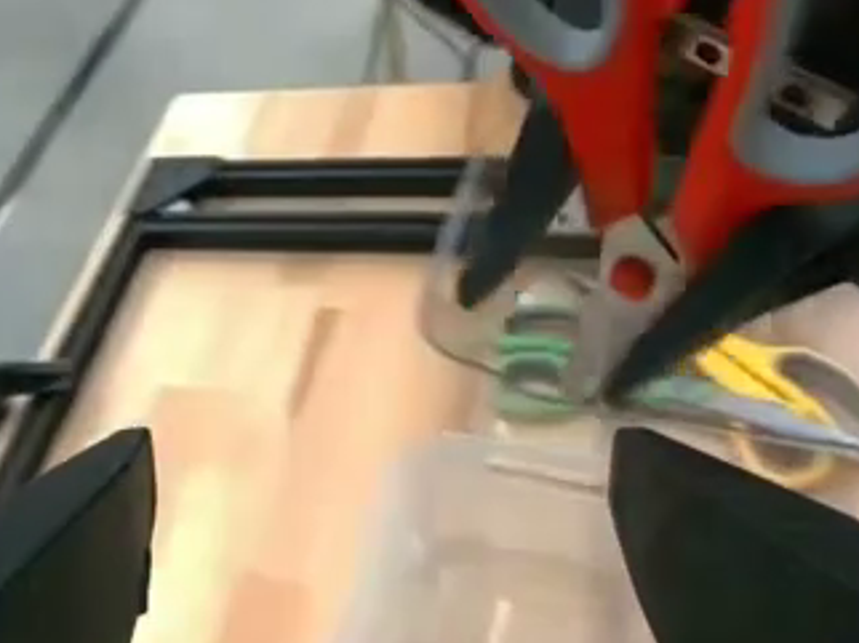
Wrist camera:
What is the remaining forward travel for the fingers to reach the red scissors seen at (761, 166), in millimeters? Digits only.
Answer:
44
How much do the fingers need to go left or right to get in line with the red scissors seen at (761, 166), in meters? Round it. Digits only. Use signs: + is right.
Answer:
0.06
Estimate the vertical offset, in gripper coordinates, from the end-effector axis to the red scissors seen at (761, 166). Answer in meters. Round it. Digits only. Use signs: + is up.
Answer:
0.03
